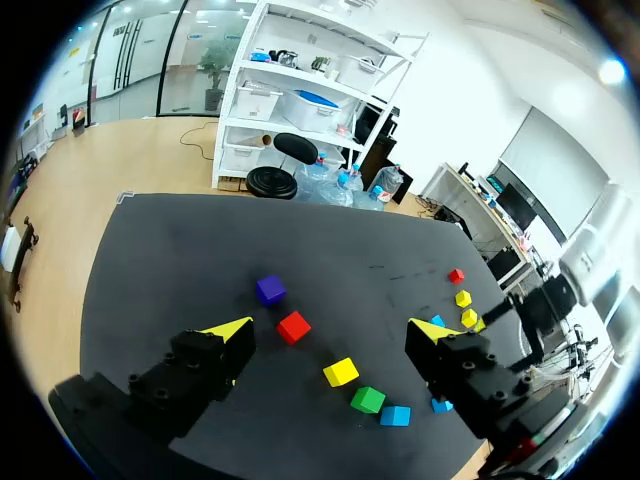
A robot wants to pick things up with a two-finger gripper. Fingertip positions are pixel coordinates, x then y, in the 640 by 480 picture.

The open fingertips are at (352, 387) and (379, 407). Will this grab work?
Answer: Yes

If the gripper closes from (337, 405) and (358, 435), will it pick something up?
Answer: No

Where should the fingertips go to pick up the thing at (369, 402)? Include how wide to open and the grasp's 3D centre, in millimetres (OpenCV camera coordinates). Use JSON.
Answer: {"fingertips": [[353, 385], [371, 416]], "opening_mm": 56, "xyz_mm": [45, 214, 226]}

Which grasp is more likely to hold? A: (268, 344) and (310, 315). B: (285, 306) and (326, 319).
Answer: A

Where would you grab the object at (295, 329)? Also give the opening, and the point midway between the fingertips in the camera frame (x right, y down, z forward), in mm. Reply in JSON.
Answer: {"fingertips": [[279, 316], [304, 345]], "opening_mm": 53, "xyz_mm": [-51, 116, 264]}

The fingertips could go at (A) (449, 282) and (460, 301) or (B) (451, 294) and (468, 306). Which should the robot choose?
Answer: B

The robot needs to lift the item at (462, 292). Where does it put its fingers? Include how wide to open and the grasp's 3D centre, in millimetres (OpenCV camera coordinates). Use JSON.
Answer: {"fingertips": [[455, 291], [466, 310]], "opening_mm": 61, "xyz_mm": [342, 148, 461]}

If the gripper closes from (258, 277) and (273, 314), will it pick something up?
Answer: Yes

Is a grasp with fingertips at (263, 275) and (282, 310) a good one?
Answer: Yes

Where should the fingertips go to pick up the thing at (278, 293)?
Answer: [[246, 283], [292, 306]]

